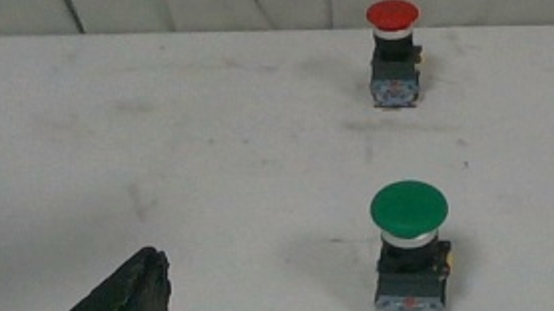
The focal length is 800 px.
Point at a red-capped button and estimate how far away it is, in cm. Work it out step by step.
Location: (387, 14)
Opposite edges: (367, 15), (417, 15)
Size in the image = 417 - 367 = 50 px
Physical size ≈ 3.6 cm
Depth = focal length * physical size / size in the image = 800 * 3.6 / 50 = 57.6 cm
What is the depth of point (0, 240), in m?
0.500
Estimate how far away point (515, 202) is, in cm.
51.2
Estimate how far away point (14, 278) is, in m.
0.470
